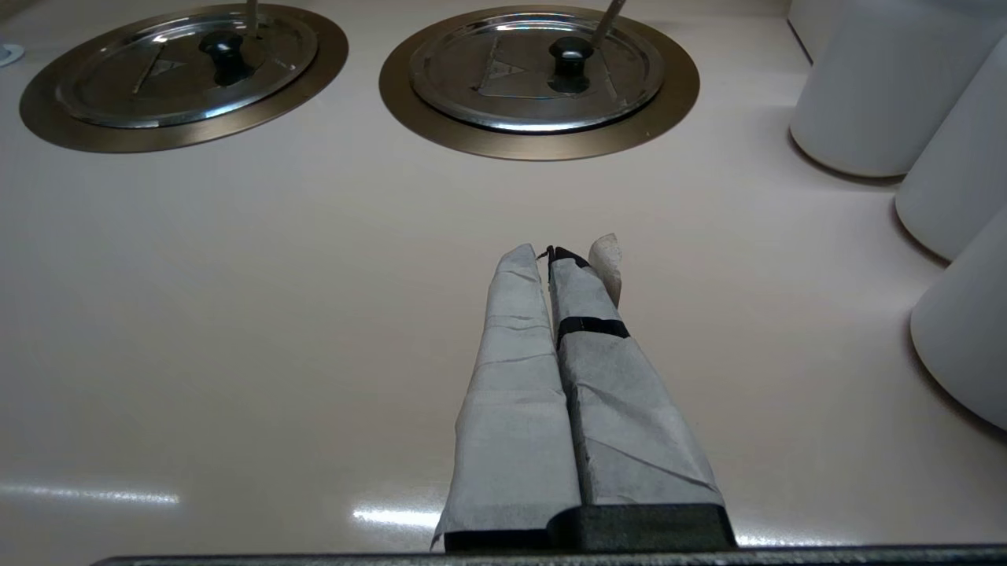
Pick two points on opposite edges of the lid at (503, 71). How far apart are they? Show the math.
Physical size ≈ 23.0 cm
Edge pixels: (410, 71), (663, 71)
Apparent size = 663 − 410 = 253 px
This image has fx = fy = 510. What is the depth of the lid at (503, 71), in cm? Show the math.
Distance = focal length × physical size ÷ apparent size = 510 × 23.0 ÷ 253 = 46.4 cm
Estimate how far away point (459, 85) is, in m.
0.452
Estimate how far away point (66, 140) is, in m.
0.407
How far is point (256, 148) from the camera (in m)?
0.397
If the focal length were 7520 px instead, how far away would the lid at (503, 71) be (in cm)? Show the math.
Distance = focal length × physical size ÷ apparent size = 7520 × 23.0 ÷ 253 = 683.6 cm
